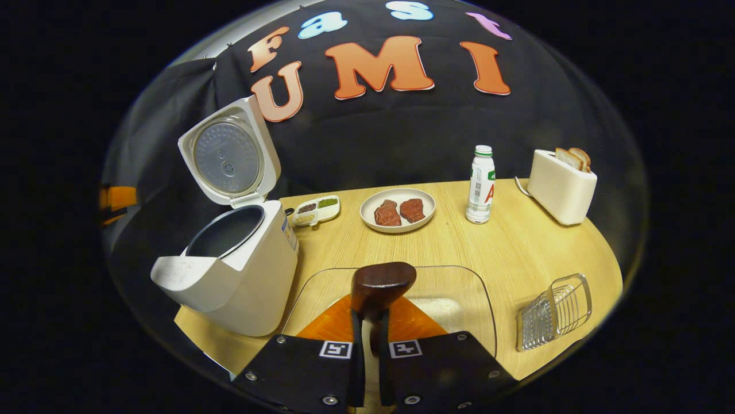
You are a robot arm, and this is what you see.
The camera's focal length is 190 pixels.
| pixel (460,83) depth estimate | 44.6 centimetres. |
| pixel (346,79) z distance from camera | 52.0 centimetres. |
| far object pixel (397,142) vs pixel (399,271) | Pixel (397,142). |
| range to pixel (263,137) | 27.5 centimetres. |
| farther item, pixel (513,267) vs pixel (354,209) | Pixel (354,209). |
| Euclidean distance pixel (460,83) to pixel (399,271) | 72.9 centimetres. |
